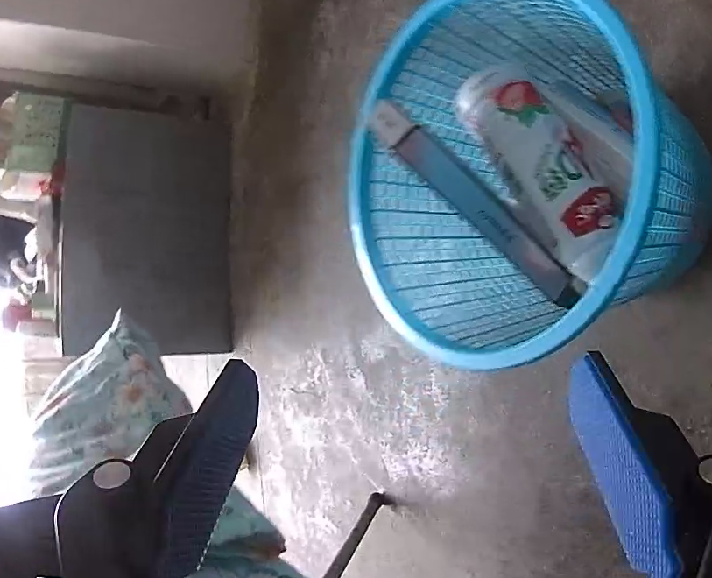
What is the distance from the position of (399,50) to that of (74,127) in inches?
38.48

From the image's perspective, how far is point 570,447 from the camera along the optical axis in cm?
48.4

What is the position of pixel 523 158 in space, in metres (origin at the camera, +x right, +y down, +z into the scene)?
(0.111, -0.086, 0.339)

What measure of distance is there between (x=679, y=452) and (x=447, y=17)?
32.6 centimetres

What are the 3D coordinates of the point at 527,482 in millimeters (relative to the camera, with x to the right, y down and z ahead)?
(177, 209, 529)

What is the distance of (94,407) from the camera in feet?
1.85

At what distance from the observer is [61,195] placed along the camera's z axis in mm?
1037

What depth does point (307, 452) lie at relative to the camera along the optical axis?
93.2cm

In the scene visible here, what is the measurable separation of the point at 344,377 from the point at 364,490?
180mm

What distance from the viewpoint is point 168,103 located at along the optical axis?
1.25 meters

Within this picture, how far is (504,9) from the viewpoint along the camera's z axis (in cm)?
30.6

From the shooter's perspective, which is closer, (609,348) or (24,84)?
(609,348)

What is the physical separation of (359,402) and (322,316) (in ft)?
0.52

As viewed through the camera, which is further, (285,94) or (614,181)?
(285,94)

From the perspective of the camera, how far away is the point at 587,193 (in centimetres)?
32.4

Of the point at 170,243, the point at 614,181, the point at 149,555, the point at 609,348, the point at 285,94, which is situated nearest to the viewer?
the point at 149,555

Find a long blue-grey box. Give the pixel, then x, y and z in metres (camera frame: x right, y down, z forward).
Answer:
(468, 188), at (0.068, -0.060, 0.317)

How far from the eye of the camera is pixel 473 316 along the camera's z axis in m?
0.37
